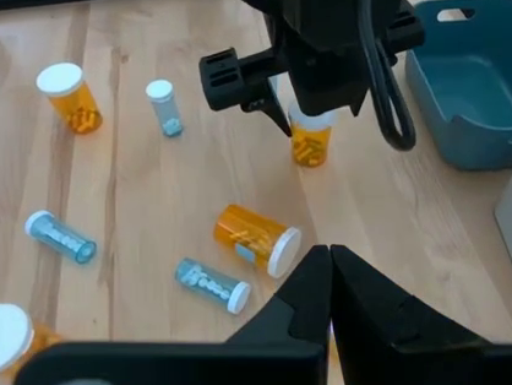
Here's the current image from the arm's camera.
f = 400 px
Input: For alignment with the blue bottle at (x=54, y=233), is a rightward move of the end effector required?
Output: Nope.
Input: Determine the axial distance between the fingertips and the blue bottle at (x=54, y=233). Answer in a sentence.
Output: To be level with the blue bottle at (x=54, y=233), the gripper must still advance 22.1 centimeters.
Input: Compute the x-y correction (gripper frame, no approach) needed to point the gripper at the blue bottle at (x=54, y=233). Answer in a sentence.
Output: It's 22.0 centimeters left and 10.3 centimeters down in the gripper's frame.
